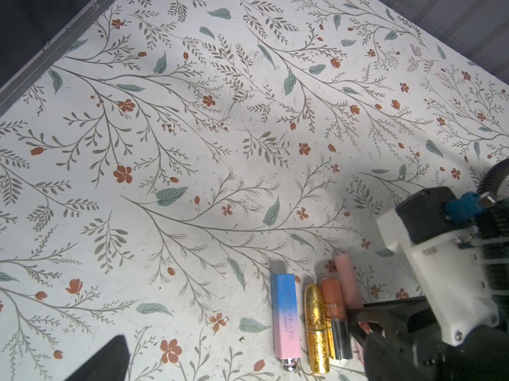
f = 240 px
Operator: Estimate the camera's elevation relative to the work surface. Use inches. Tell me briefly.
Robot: The camera is at 9.5 inches.
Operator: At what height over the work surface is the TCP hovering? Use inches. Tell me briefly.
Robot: I'd estimate 5.5 inches.
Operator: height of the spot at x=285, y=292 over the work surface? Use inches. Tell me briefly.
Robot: Its height is 0.8 inches.
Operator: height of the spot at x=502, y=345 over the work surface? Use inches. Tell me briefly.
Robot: Its height is 5.0 inches.
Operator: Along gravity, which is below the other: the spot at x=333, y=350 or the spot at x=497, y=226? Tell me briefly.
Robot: It's the spot at x=333, y=350.
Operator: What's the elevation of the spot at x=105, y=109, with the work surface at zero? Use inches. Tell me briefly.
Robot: It's 0.0 inches up.
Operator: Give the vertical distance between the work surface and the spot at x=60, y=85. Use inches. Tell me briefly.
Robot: Its height is 0.0 inches.
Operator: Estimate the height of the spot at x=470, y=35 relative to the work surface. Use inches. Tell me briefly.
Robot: It's 0.8 inches up.
